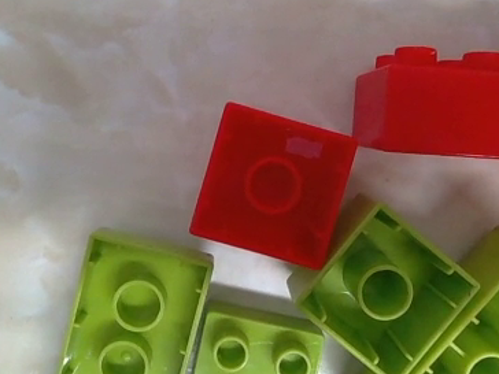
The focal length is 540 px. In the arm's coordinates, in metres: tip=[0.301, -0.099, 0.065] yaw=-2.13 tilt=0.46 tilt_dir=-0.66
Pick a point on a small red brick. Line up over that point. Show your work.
Small red brick: at (273, 187)
Where the gripper would land: (230, 262)
Gap right in the image ≈ 0.010 m
Gap up in the image ≈ 0.022 m
Image right, in the arm's axes = (cos(yaw), sin(yaw)) = (cos(-2.13), sin(-2.13)) = (-0.531, -0.848)
Image up, in the arm's axes = (-sin(yaw), cos(yaw)) = (0.848, -0.531)
Move = gap right * image right + gap up * image up = 0.010 * (-0.531, -0.848) + 0.022 * (0.848, -0.531) = (0.013, -0.020) m
New position = tip + move = (0.301, -0.099) + (0.013, -0.020) = (0.314, -0.119) m
Distance to move = sqrt(0.013^2 + (-0.020)^2) = 0.024 m
Lined up to begin with (within 0.02 m)? 0.024 >= 0.02, so no
